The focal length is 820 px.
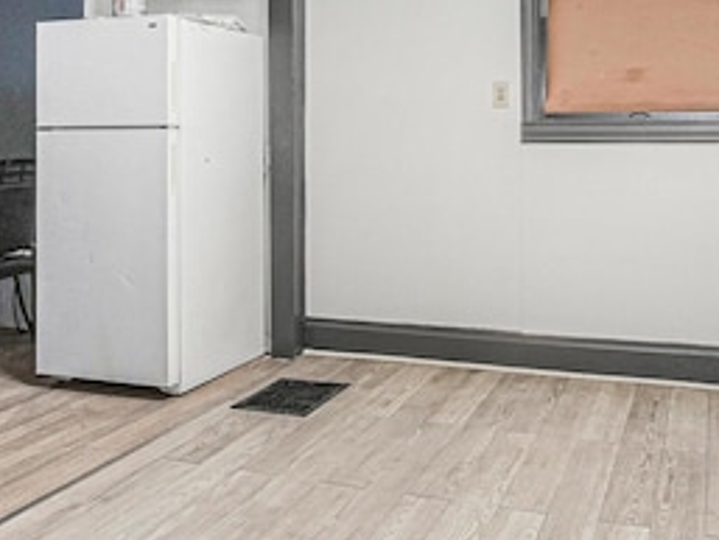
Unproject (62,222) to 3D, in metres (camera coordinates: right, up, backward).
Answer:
(-1.33, 0.25, -4.07)

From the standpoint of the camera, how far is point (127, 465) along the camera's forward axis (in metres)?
3.17

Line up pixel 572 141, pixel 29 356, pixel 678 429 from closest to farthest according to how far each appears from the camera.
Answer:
pixel 678 429, pixel 572 141, pixel 29 356

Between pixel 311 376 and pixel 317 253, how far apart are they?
69 cm

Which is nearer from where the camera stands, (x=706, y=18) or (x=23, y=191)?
(x=706, y=18)

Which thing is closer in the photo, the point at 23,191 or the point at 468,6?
the point at 468,6

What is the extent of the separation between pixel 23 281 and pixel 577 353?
3.33 m

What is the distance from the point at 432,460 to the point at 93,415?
4.98 ft

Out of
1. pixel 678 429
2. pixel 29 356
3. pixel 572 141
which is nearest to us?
pixel 678 429

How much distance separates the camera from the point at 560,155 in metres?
3.83

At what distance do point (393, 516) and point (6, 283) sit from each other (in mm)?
3561

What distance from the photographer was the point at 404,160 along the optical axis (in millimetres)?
4202

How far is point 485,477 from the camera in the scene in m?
2.87

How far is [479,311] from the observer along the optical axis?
13.6 feet

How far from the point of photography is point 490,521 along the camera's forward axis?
2.56 m

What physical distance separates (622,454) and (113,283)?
2339 millimetres

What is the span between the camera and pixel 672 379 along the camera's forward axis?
12.3 ft

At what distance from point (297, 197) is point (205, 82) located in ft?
2.60

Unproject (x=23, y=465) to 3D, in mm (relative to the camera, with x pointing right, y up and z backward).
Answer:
(-1126, -645, -3224)

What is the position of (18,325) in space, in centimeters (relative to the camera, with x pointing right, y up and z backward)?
(-196, -28, -536)

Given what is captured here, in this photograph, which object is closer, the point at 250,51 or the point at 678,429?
the point at 678,429

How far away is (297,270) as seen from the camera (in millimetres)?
4466

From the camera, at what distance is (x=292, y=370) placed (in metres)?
4.28
